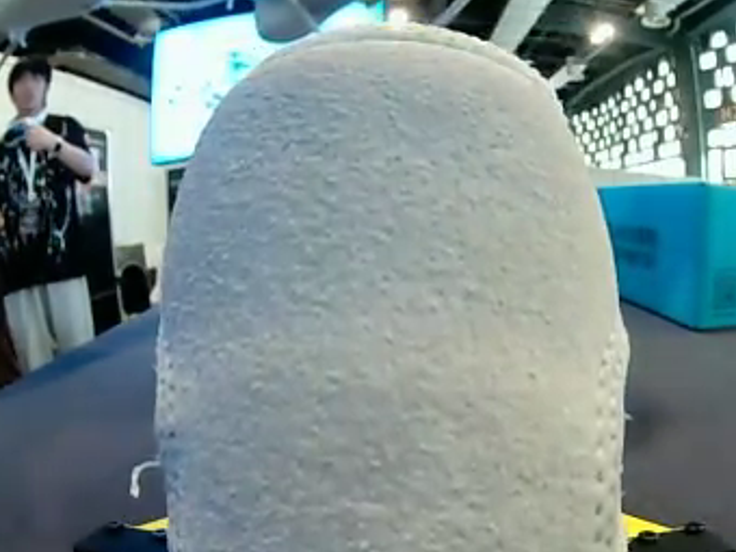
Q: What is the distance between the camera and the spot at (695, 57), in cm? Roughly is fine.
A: Around 431 centimeters.
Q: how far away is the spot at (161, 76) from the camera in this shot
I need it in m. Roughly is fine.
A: Around 1.76 meters.
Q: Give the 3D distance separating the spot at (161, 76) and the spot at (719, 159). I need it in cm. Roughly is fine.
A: Around 571 centimeters.
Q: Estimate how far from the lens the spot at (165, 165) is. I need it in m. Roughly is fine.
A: Around 1.81 meters.
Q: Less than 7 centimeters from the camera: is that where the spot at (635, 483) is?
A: No.
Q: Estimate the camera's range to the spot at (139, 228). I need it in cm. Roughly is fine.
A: Around 358 centimeters.
